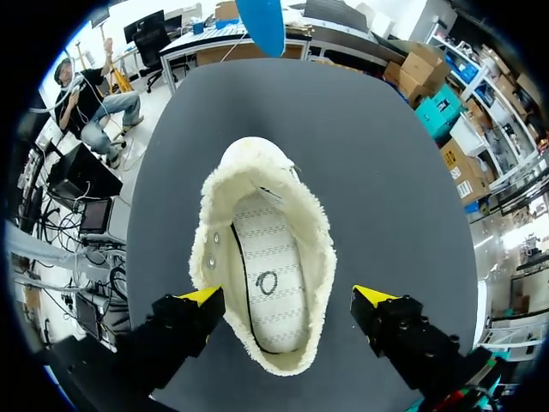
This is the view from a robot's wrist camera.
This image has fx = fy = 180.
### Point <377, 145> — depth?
294 millimetres

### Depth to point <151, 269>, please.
173 millimetres

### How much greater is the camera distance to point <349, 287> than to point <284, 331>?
38 millimetres

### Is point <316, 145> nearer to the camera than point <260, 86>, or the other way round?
point <316, 145>

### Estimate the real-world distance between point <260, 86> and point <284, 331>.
441 millimetres

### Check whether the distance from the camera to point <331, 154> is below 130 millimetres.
no

